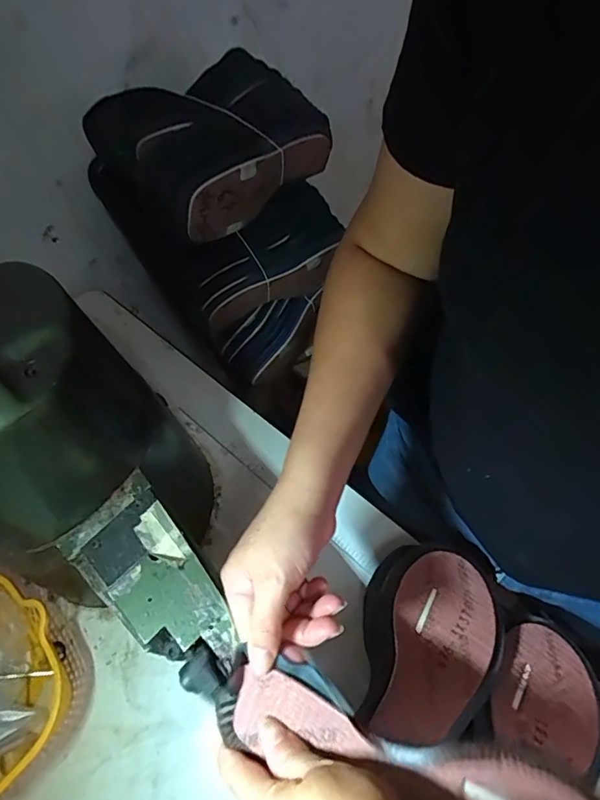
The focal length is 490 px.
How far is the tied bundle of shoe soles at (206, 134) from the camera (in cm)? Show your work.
Endpoints: (143, 201), (299, 89)
Real span ≈ 24.4 cm
Span in the image = √((299 - 143)² + (201 - 89)²) = 192 px
Depth = focal length · real span / span in the image = 490 · 24.4 / 192 = 62.3 cm
